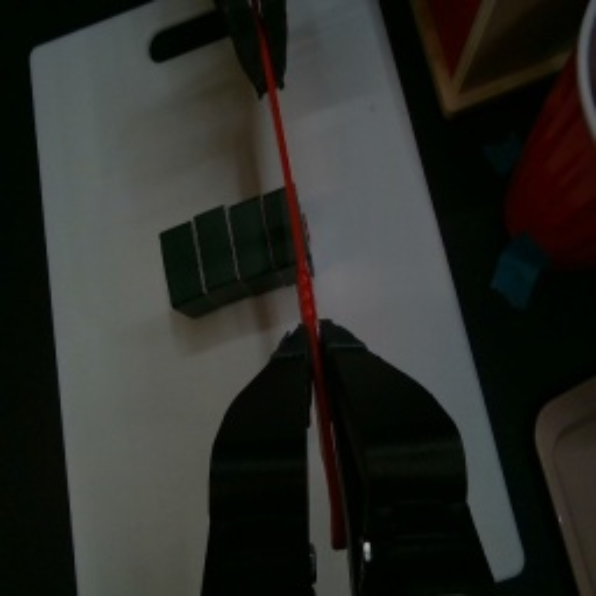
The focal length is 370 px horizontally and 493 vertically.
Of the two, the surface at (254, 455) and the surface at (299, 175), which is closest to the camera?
surface at (254, 455)
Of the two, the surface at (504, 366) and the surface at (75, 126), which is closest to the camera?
surface at (504, 366)
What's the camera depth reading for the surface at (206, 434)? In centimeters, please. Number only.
21.3
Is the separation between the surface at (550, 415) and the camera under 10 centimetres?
nope
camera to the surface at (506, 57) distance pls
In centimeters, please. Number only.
20.2
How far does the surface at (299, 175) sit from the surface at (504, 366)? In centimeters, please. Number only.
14.7
